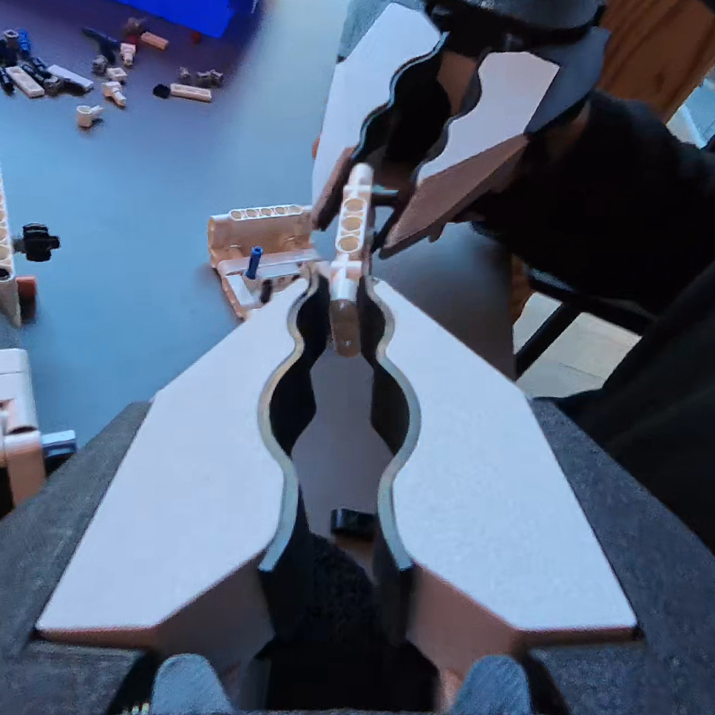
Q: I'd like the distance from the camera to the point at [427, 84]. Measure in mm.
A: 242mm
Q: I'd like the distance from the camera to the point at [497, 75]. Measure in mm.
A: 206mm
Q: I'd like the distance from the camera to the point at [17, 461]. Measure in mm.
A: 143mm
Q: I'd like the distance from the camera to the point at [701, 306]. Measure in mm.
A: 287mm
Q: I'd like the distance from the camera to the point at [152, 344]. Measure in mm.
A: 248mm
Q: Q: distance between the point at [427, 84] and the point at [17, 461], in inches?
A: 7.9in
